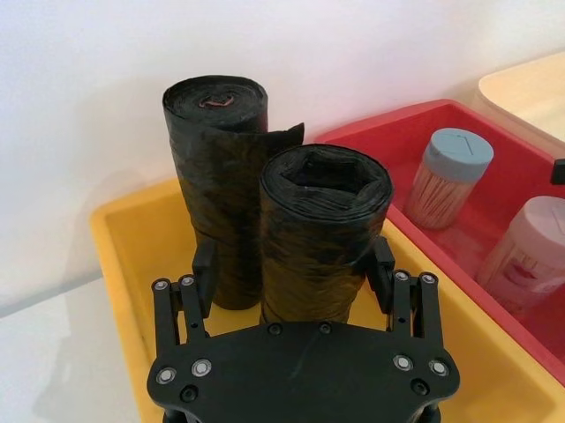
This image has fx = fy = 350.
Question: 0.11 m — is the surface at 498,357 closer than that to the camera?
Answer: no

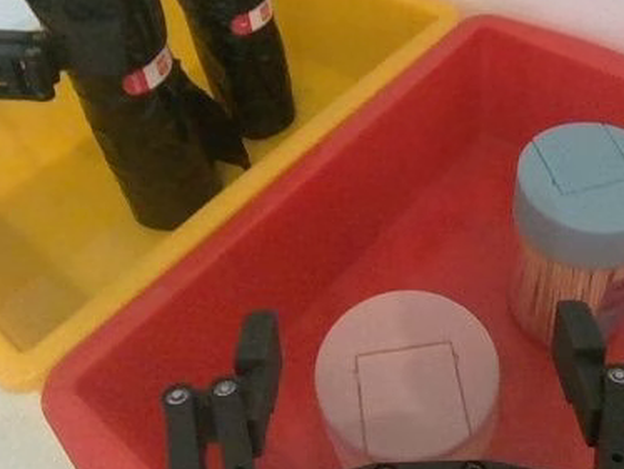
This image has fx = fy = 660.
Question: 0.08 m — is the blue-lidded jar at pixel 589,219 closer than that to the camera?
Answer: no

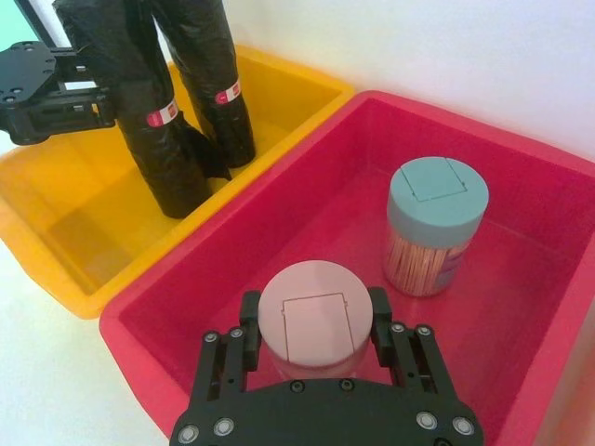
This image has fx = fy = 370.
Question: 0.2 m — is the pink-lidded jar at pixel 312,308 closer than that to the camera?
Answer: yes

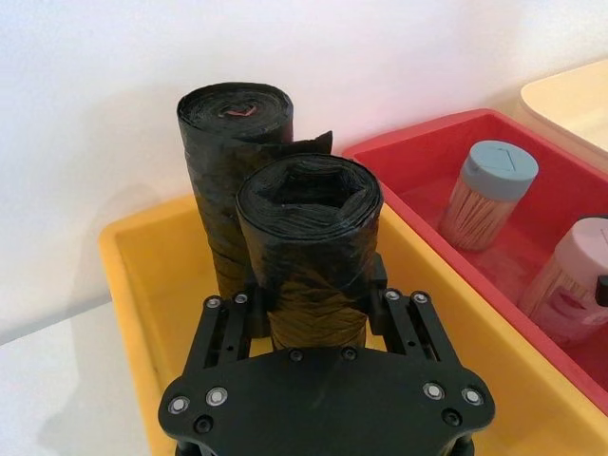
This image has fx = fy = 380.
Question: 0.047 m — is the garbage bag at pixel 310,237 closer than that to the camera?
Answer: no

